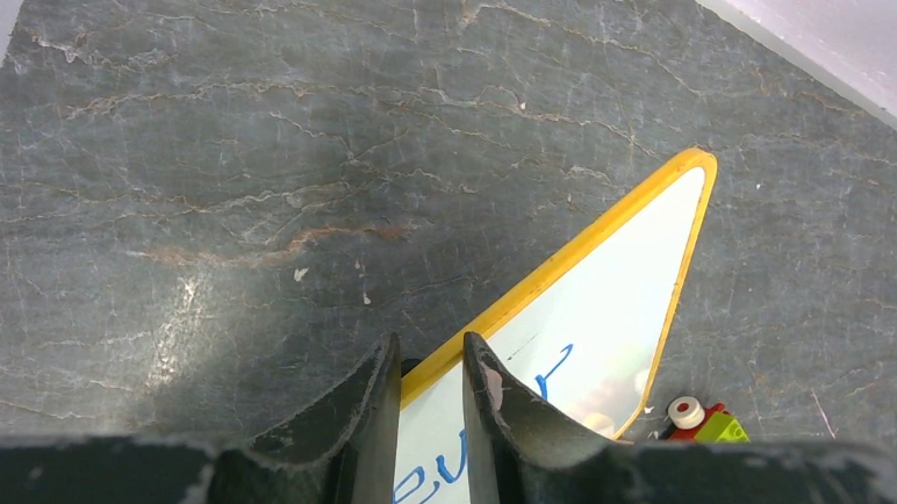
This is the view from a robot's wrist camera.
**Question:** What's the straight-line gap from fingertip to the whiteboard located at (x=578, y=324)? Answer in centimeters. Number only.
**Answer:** 8.1

